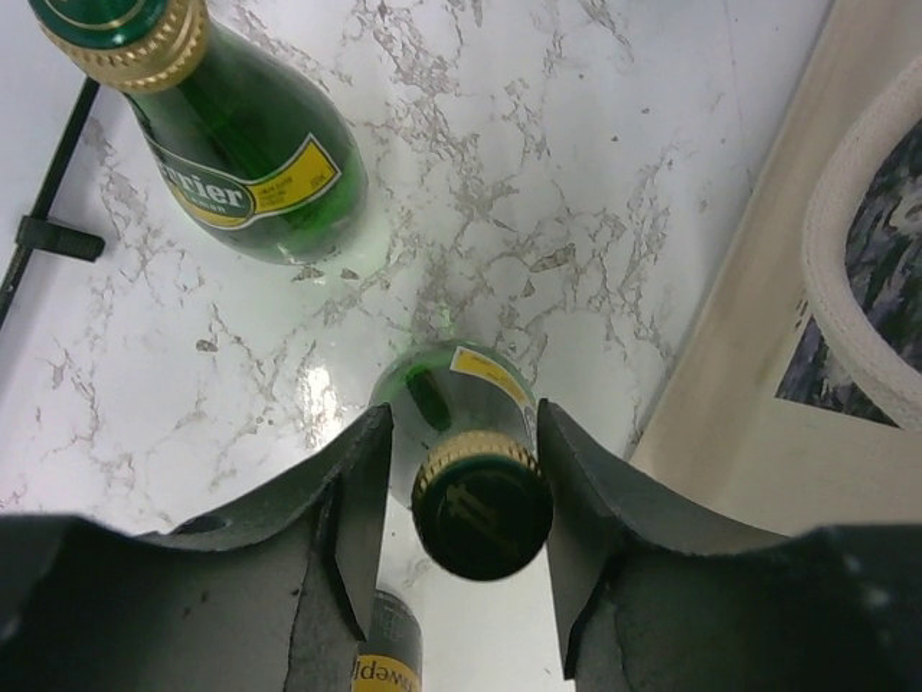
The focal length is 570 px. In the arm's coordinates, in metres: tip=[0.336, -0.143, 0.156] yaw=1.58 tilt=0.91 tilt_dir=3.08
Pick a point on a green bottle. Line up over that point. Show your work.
Green bottle: pixel (254, 150)
Going straight down, the gripper lands at: (462, 418)
Offset right in the image ≈ -0.056 m
Offset up in the image ≈ 0.073 m
Image right, in the arm's axes = (cos(yaw), sin(yaw)) = (cos(1.58), sin(1.58)) = (-0.009, 1.000)
Image up, in the arm's axes = (-sin(yaw), cos(yaw)) = (-1.000, -0.009)
Move = offset right * image right + offset up * image up = -0.056 * (-0.009, 1.000) + 0.073 * (-1.000, -0.009) = (-0.072, -0.057) m
New position = tip + move = (0.336, -0.143) + (-0.072, -0.057) = (0.264, -0.200) m
Distance to move = sqrt((-0.072)^2 + (-0.057)^2) = 0.092 m
Lined up to begin with (within 0.02 m)? 0.092 >= 0.02, so no
